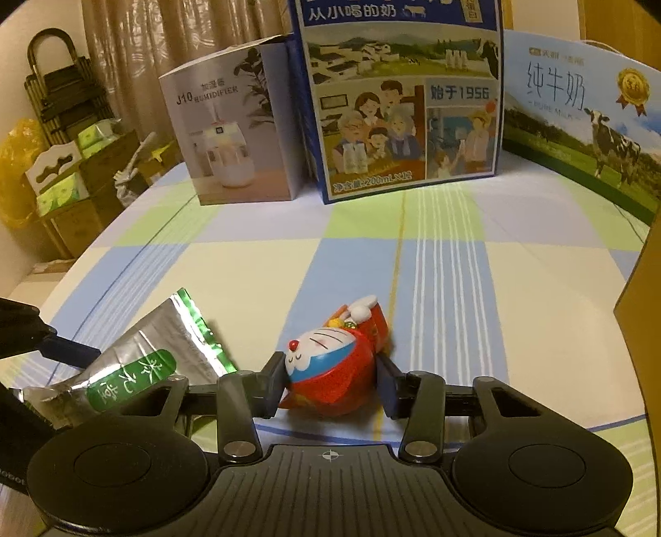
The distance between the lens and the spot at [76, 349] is 16.3 centimetres.
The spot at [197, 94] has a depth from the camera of 25.9 centimetres.
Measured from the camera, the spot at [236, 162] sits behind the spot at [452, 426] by 18.7 centimetres.
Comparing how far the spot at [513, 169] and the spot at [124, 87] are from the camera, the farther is the spot at [124, 87].
